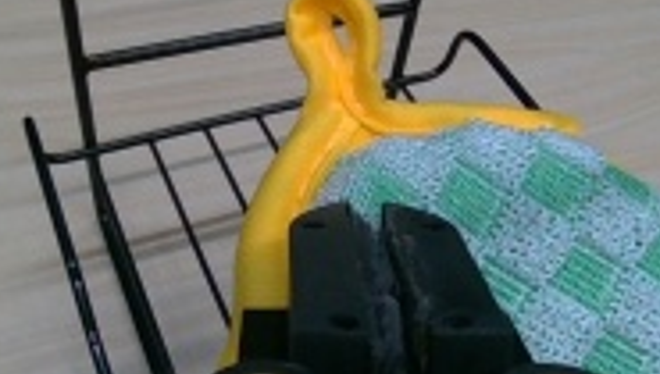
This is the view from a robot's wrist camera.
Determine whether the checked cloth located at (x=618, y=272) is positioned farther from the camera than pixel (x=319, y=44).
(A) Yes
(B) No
(B)
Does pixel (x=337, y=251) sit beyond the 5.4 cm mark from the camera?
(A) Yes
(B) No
(A)
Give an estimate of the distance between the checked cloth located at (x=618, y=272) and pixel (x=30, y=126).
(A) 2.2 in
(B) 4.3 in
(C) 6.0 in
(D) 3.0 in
(C)
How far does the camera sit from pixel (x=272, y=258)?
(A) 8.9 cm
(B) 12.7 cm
(B)
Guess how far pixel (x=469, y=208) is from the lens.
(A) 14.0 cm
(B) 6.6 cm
(A)
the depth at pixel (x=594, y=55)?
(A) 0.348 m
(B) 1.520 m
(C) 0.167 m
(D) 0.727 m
(A)
